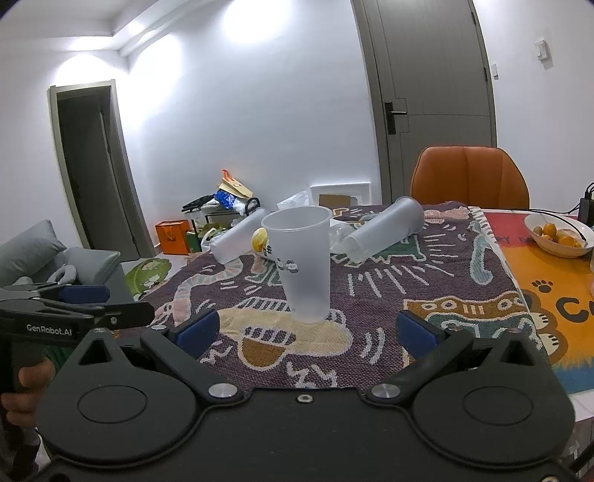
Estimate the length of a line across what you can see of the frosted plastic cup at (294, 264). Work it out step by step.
Actual size ≈ 14.7 cm
Endpoints: (294, 317), (296, 207)
Apparent size = sqrt((296 - 294)^2 + (317 - 207)^2) = 110 px
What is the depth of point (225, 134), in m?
2.095
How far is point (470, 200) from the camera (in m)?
0.884
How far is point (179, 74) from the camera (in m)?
1.963
